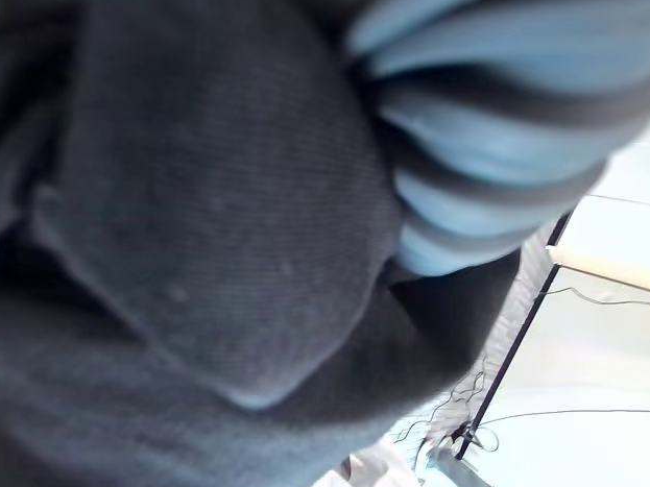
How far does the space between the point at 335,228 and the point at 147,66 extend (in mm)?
38

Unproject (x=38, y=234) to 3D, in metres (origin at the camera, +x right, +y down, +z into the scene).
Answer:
(-0.042, -0.001, 0.047)

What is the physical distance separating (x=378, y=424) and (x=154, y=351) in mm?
52

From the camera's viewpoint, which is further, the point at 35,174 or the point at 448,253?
the point at 448,253

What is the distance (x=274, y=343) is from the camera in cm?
5.7

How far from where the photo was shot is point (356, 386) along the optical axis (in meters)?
0.071

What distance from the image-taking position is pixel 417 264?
72 millimetres

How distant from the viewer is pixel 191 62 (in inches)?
1.88

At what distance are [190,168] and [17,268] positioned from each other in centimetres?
3.1

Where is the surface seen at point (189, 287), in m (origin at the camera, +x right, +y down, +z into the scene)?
(-0.021, 0.007, 0.050)

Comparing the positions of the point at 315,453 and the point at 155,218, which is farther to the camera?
the point at 315,453

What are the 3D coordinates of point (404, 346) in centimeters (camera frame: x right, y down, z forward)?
(2.0, 2.6, 7.8)

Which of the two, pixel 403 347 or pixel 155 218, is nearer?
pixel 155 218

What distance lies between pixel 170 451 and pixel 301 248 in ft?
0.146

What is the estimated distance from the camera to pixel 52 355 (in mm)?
49

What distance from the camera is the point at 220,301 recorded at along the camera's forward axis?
0.169ft

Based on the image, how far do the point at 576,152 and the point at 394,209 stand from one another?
1.24 inches

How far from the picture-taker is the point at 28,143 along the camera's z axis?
47 millimetres

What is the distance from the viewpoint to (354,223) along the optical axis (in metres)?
0.061

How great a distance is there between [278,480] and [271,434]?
0.018 m

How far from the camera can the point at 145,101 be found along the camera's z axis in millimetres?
48
